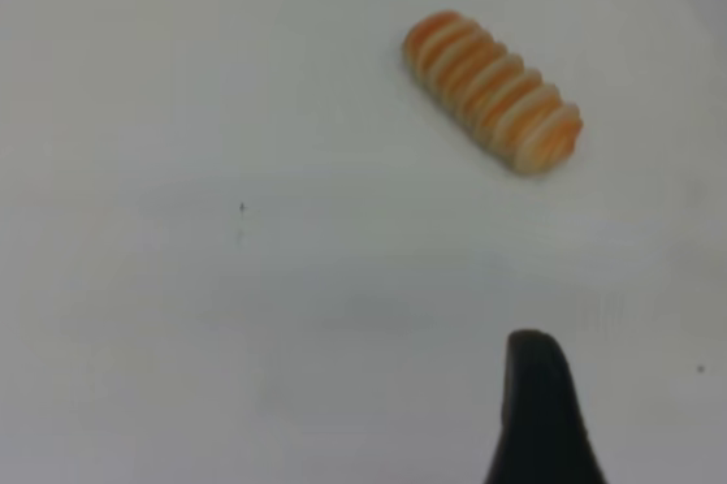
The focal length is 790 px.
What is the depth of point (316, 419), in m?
0.450
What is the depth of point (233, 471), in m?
0.434
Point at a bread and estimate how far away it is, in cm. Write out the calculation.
Position in the image: (492, 93)
Opposite edges: (423, 21), (562, 161)
Span in the image = sqrt((562 - 423)**2 + (161 - 21)**2) = 197 px
Physical span ~ 14.3 cm
Depth = focal length * physical span / span in the image = 790 * 14.3 / 197 = 57.3 cm
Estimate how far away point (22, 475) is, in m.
0.431
